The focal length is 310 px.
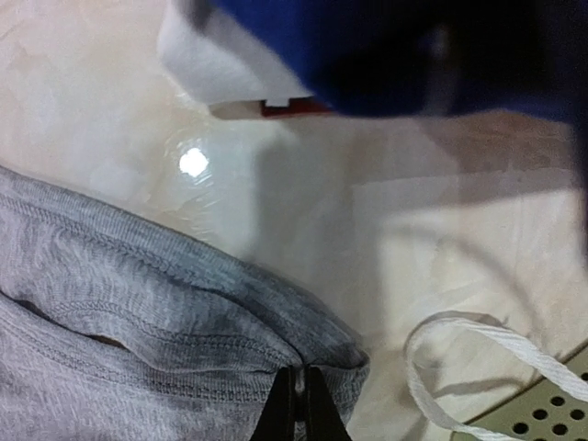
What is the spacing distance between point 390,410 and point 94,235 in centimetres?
13.2

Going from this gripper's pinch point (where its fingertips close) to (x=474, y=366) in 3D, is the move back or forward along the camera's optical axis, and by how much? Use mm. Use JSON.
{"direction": "forward", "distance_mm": 24}

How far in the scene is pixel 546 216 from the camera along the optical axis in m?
0.11

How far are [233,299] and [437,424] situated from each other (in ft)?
0.37

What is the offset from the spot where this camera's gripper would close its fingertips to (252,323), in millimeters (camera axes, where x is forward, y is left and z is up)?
(2, 15, 20)

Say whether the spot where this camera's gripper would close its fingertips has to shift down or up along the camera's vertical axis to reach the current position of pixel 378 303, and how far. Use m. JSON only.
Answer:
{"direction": "up", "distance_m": 0.023}

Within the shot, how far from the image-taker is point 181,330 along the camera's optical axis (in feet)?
0.30

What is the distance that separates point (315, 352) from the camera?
10.0cm

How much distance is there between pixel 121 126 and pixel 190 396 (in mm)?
96

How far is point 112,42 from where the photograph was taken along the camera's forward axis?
3.20 inches

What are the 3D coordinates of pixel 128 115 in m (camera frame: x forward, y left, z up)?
(0.086, 0.053, 0.033)

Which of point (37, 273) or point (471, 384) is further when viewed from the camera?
point (471, 384)

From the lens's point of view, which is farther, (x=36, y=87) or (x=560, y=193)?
(x=560, y=193)

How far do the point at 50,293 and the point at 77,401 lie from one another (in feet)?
0.16

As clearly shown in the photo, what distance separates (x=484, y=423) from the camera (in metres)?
0.12

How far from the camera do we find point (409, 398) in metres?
0.11

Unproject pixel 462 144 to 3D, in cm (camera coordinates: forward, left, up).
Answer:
(10.2, -6.2, 2.8)

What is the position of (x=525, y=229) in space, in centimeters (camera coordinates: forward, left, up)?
(11.2, -10.0, -0.4)

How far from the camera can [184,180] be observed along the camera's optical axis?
0.09 meters

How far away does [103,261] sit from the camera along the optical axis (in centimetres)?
8.7

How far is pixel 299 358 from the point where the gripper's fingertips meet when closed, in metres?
0.008

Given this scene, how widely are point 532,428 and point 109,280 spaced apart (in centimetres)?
19.4

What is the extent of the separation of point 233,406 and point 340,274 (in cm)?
6.3

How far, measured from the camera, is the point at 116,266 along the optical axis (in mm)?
88
